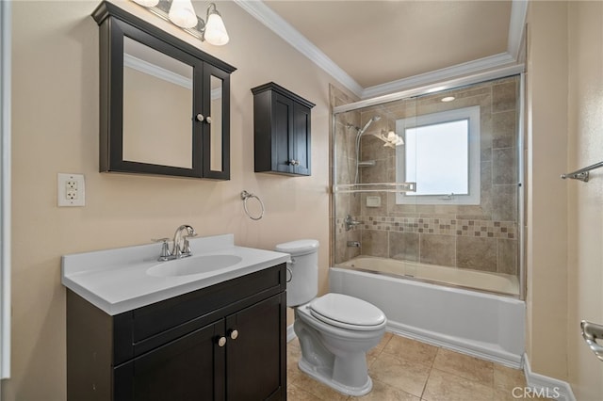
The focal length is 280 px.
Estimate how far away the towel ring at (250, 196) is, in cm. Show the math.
Edge pixels: (246, 190), (253, 220)
Physical size ≈ 20.1 cm
Size in pixels = √((253 − 246)² + (220 − 190)²) = 31 px
Depth = focal length × physical size ÷ size in pixels = 280 × 20.1 ÷ 31 = 181.5 cm
